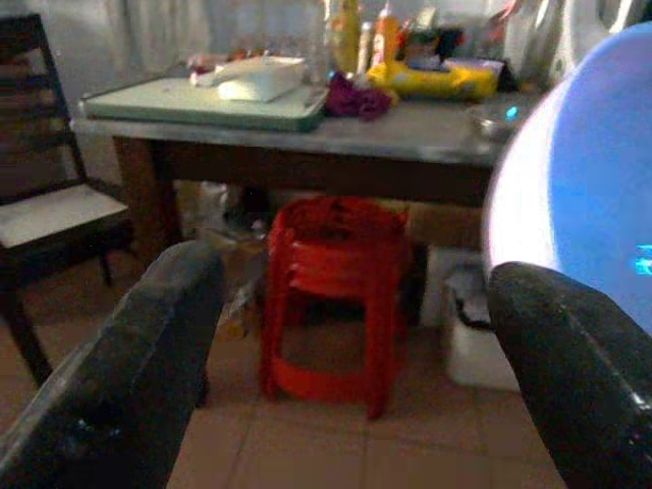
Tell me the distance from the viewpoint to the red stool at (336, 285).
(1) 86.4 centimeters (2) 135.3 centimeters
1
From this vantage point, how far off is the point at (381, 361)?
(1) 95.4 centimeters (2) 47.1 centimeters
1
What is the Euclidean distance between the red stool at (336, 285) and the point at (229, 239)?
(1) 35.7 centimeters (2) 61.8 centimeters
1
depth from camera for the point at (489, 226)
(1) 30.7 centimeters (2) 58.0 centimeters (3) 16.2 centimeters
3
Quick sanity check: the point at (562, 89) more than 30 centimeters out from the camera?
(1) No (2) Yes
1
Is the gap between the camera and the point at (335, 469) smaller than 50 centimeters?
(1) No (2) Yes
1
